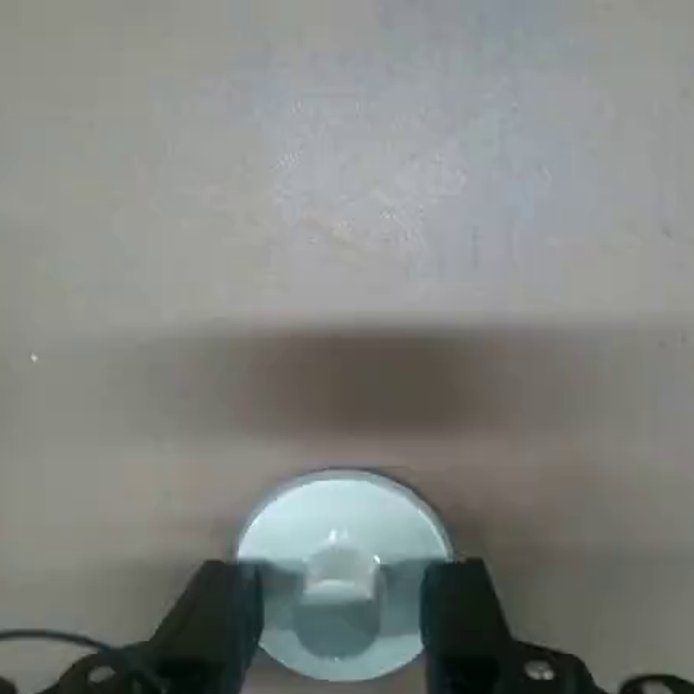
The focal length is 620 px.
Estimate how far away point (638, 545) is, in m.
0.172
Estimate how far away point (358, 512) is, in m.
0.164
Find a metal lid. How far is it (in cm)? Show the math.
Position in the image: (342, 529)
Edge pixels: (304, 673), (369, 474)
Size in the image = √((369 − 304)² + (673 − 474)²) = 209 px
Physical size ≈ 5.9 cm
Distance = focal length × physical size ÷ size in the image = 620 × 5.9 ÷ 209 = 17.5 cm
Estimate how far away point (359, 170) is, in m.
0.158
